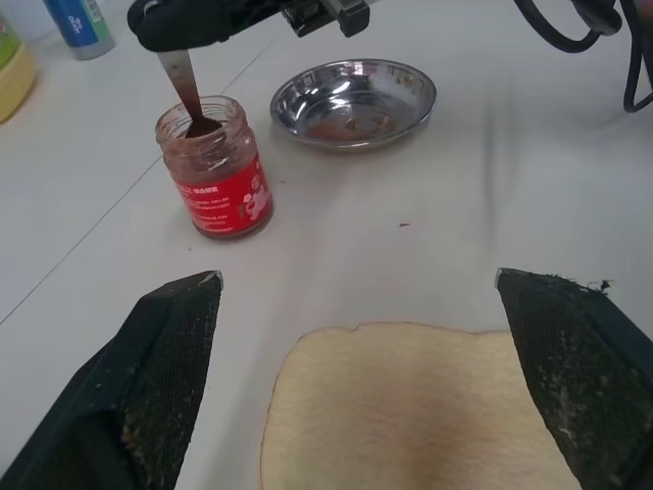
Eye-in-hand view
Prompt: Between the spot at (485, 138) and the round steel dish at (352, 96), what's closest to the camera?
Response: the spot at (485, 138)

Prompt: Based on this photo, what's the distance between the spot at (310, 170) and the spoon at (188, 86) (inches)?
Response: about 4.8 in

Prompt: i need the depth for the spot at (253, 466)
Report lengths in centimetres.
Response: about 18.0 cm

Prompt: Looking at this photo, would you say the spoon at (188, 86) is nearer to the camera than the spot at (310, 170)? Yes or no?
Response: yes

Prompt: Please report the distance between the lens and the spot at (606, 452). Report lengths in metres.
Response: about 0.064 m

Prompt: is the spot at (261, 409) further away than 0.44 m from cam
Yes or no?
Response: no

